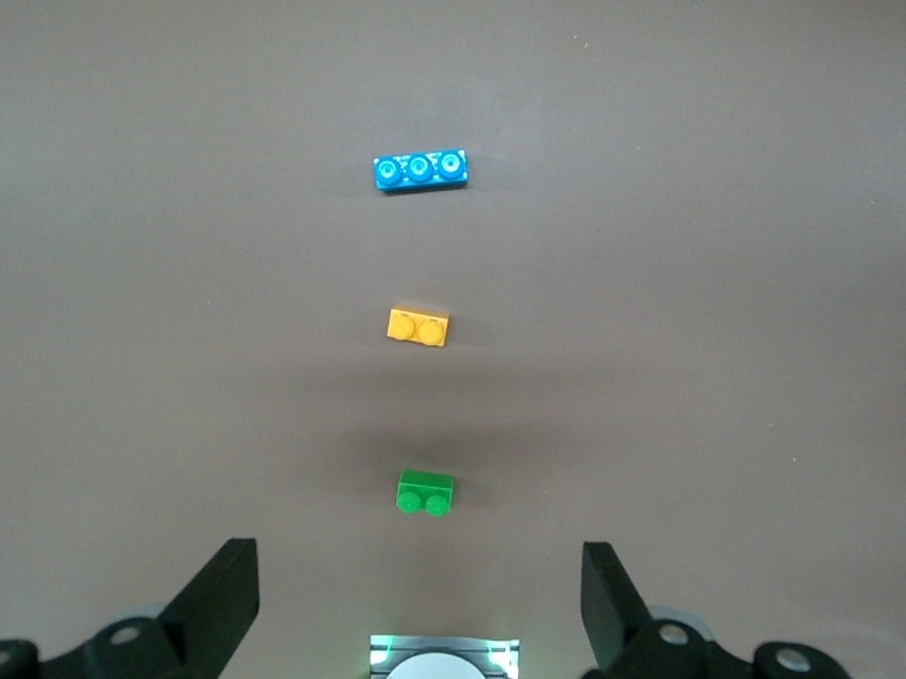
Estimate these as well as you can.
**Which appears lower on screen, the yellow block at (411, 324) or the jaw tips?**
In the 2D image, the jaw tips appear lower than the yellow block at (411, 324).

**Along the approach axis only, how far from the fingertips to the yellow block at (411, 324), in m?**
Looks like 0.433 m.

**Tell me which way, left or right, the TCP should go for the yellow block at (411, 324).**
Left, I think.

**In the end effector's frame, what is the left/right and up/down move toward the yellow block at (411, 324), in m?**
Shift 0.040 m left and 0.047 m up.

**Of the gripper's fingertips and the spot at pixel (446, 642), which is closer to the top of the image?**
The gripper's fingertips are nearer the top of the image than the spot at pixel (446, 642).

